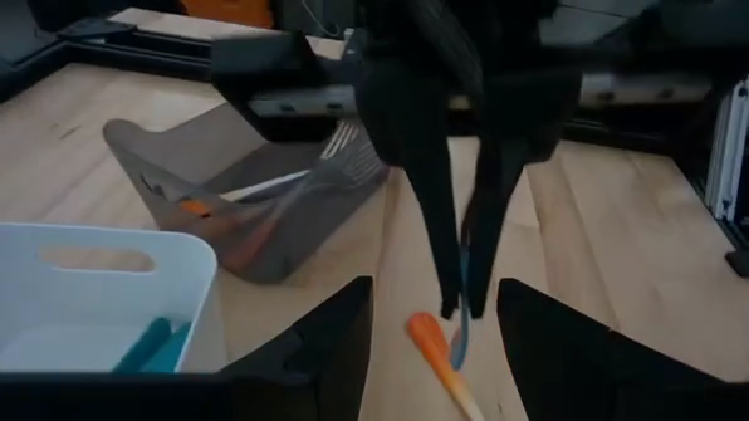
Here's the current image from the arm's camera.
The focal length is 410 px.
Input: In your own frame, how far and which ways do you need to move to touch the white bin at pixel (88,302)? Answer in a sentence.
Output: The displacement from the fingertips to the white bin at pixel (88,302) in the end-effector frame is 19.1cm left, 6.2cm down and 10.5cm forward.
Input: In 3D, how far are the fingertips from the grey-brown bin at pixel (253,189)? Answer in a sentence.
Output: The grey-brown bin at pixel (253,189) lies roughly 27.0cm from the fingertips.
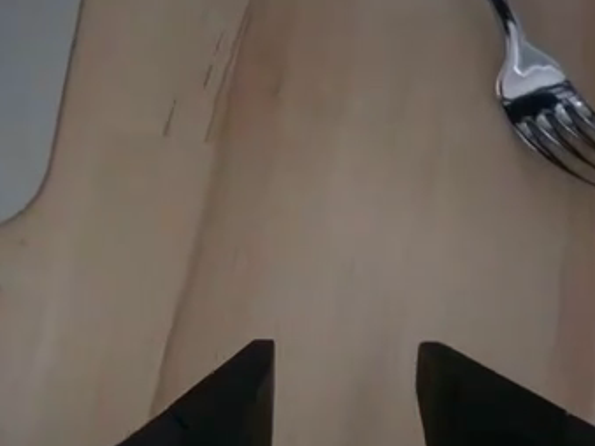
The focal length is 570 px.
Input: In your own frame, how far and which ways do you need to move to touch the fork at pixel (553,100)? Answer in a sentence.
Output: The displacement from the fingertips to the fork at pixel (553,100) in the end-effector frame is 7.6cm right, 4.5cm up and 10.8cm forward.
